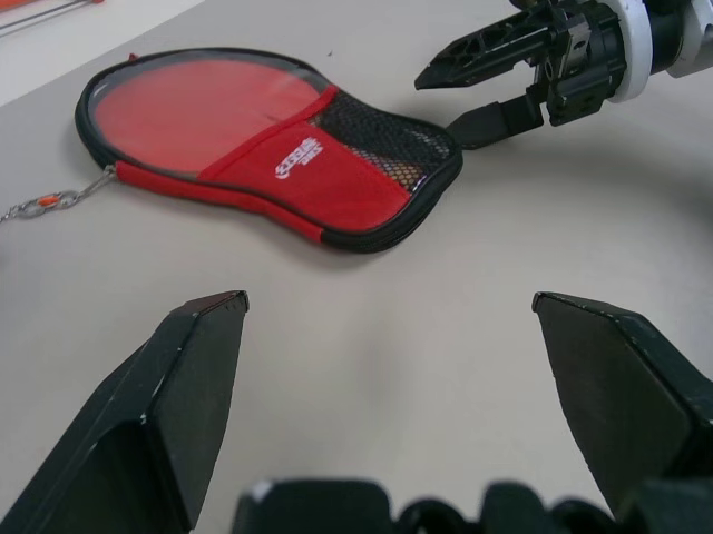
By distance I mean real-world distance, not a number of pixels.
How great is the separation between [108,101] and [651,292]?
365 mm

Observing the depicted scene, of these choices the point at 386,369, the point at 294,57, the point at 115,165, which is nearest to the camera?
the point at 386,369

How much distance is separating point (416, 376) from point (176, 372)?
0.460 feet

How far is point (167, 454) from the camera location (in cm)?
6.1

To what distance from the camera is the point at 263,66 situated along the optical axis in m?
0.343

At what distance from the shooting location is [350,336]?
0.203 metres

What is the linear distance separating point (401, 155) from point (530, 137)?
103mm

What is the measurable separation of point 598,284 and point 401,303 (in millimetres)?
108

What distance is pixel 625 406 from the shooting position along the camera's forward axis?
0.070m

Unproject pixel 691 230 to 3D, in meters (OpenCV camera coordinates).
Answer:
(0.201, -0.023, 0.260)

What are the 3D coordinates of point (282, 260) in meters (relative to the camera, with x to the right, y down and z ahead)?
(-0.039, -0.004, 0.234)

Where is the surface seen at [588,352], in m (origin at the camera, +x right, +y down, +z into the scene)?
(0.044, 0.016, 0.082)

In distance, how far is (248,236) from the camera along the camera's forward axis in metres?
0.245

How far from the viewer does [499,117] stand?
297 millimetres

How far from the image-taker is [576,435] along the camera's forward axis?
0.279 ft

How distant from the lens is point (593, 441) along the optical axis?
0.261 feet

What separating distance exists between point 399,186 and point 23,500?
0.746 feet

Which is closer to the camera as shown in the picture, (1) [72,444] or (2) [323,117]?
(1) [72,444]

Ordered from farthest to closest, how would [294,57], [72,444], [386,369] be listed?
[294,57]
[386,369]
[72,444]

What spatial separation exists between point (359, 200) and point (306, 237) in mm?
36

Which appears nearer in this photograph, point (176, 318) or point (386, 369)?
point (176, 318)

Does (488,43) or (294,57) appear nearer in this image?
(488,43)

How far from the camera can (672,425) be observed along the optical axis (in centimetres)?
6.1
